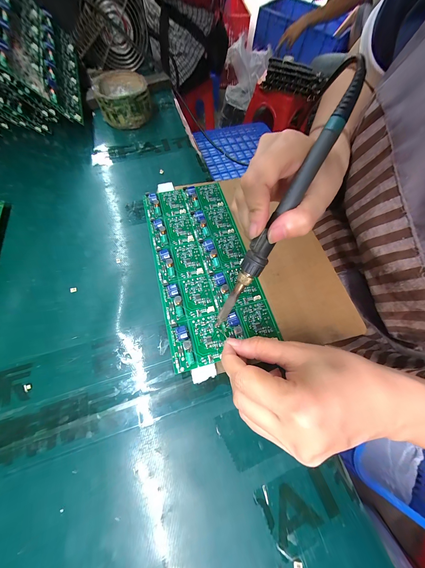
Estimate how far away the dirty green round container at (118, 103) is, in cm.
34.2
